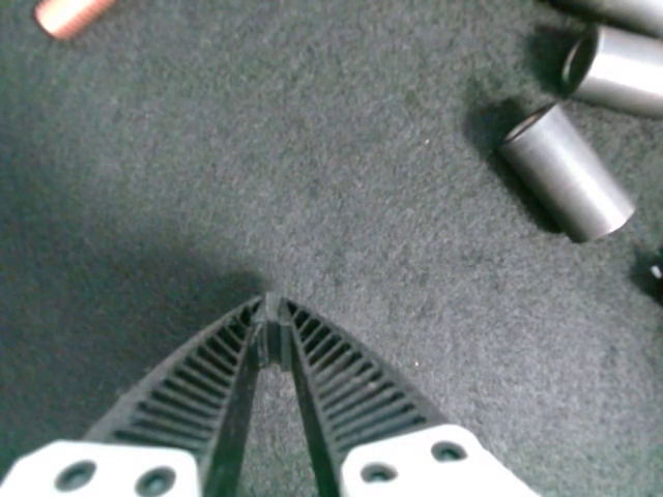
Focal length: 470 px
Point (441, 166): less than 0.08 m from camera?
[A] Yes
[B] No
Answer: B
What depth would a depth sensor at the camera report for point (432, 24)?
[A] 0.08 m
[B] 0.15 m
[C] 0.29 m
[D] 0.04 m
Answer: B
Point (140, 119): less than 0.3 m from camera?
[A] No
[B] Yes
Answer: B
Estimate how far from the lens point (62, 44) is.
[A] 0.15 m
[B] 0.07 m
Answer: A
What's the 3D distance point (364, 147) to point (649, 80)?
[A] 0.09 m
[B] 0.14 m
Answer: A
What's the camera's distance to point (364, 147)?
[A] 0.03 m
[B] 0.15 m
[C] 0.09 m
[D] 0.05 m
Answer: B
